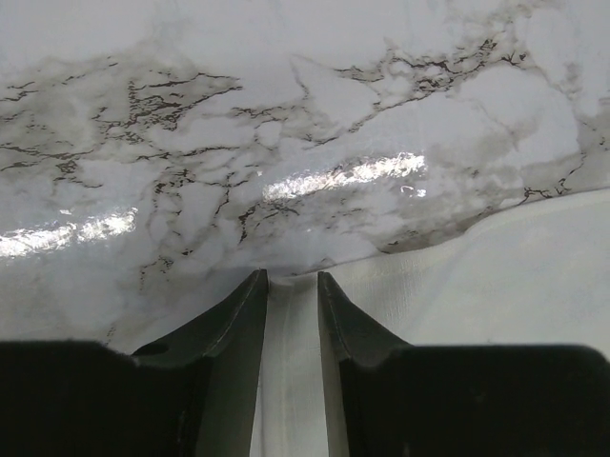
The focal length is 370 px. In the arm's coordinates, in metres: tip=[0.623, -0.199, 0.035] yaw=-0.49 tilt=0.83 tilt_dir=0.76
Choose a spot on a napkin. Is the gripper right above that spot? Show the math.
Napkin: pixel (497, 276)
Spot straight below the gripper: (286, 276)
Gap right in the picture ≈ 0.112 m
Gap up in the picture ≈ -0.008 m
Picture right, in the arm's axes = (cos(yaw), sin(yaw)) = (cos(-0.49), sin(-0.49)) = (0.882, -0.471)
Picture up, in the arm's axes = (-sin(yaw), cos(yaw)) = (0.471, 0.882)
Move = gap right · picture right + gap up · picture up = 0.112 · (0.882, -0.471) + (-0.008) · (0.471, 0.882) = (0.095, -0.060) m
Goal = tip + move = (0.623, -0.199) + (0.095, -0.060) = (0.718, -0.259) m
Length of the move = √(0.095² + (-0.060)²) = 0.112 m
Lined up (within 0.02 m)? 0.112 ≥ 0.02, so no
